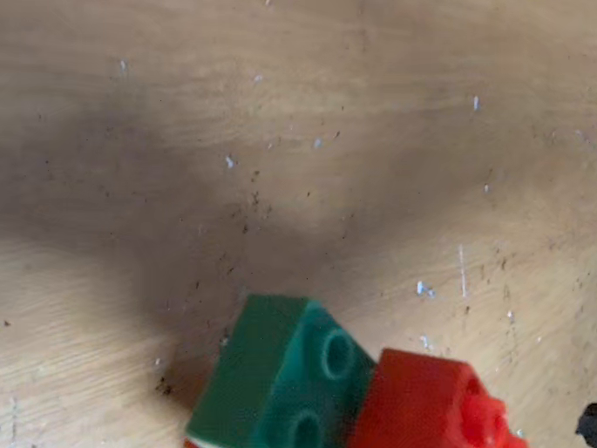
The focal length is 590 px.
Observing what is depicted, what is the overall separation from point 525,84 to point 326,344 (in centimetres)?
31.9

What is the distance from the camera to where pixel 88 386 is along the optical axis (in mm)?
161

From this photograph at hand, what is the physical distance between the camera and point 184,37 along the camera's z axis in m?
0.19

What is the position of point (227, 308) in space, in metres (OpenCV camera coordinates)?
(-0.024, 0.027, 0.199)

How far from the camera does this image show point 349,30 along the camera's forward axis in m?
0.25

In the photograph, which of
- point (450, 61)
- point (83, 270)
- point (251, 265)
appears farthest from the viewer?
point (450, 61)

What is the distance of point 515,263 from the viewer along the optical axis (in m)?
0.37

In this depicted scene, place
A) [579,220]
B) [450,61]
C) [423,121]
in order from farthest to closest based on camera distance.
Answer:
[579,220]
[450,61]
[423,121]

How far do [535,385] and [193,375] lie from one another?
0.27 meters

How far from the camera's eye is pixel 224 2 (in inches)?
7.93

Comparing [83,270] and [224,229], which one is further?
[224,229]

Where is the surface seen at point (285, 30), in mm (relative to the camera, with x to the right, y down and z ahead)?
(-5, -70, 224)

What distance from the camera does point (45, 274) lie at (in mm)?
153

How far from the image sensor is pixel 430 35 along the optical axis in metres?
0.30

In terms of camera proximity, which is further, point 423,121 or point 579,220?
point 579,220

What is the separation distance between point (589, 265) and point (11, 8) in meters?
0.45

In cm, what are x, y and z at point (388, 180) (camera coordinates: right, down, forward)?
(4.0, -1.8, 27.2)

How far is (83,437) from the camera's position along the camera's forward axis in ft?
0.52

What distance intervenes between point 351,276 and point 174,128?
0.10 metres

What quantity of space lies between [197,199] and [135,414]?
6.5cm

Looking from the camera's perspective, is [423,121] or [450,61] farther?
[450,61]

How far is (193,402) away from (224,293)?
3.4 centimetres

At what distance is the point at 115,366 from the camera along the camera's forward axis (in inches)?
6.59
